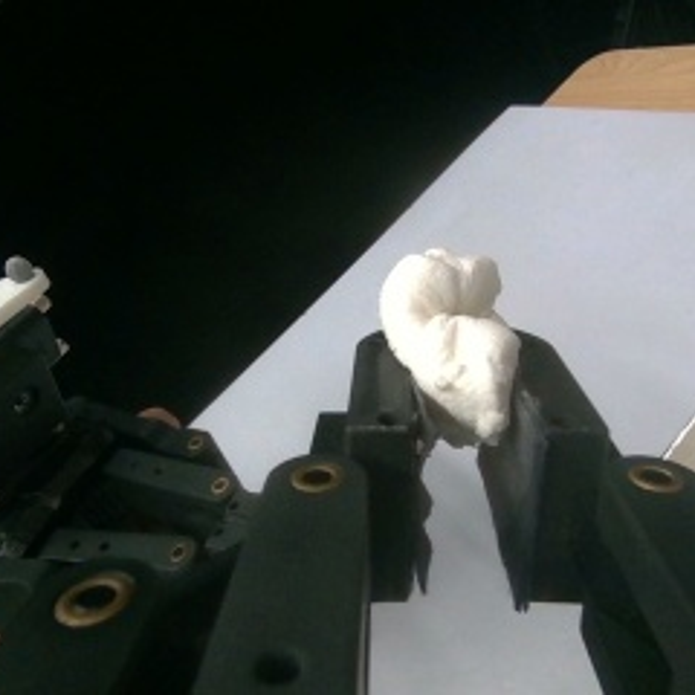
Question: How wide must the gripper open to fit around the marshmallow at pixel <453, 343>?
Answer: ~1.6 cm

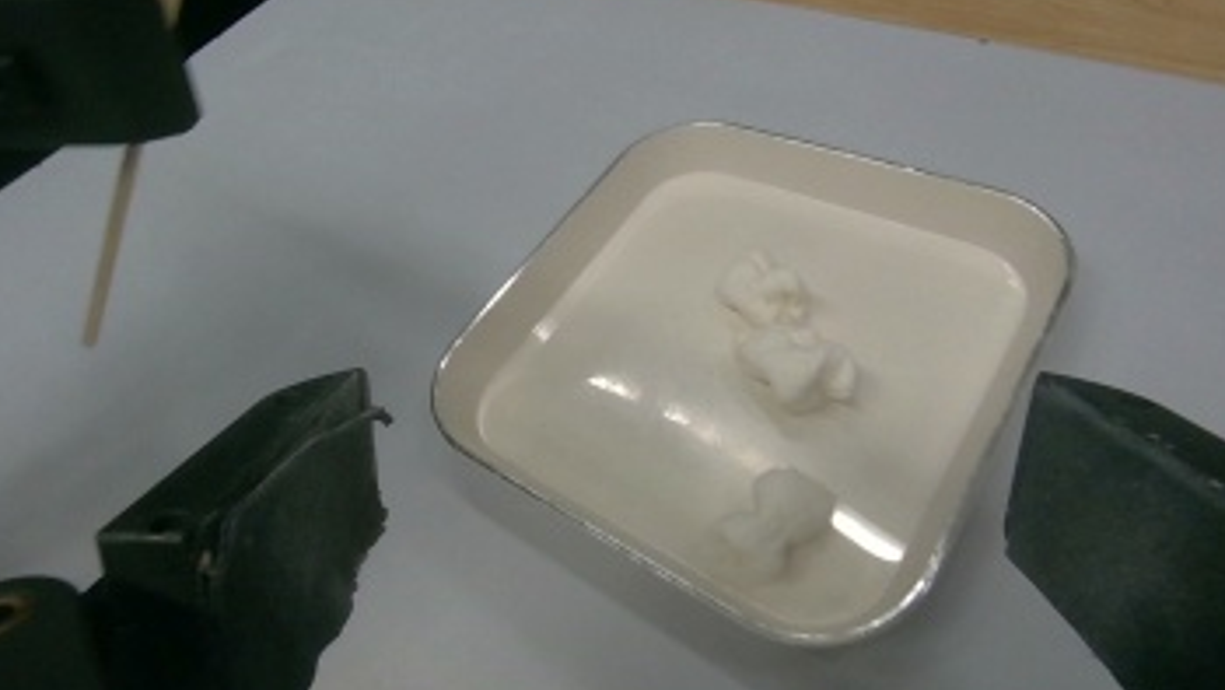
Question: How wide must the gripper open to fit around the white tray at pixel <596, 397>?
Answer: ~14.9 cm

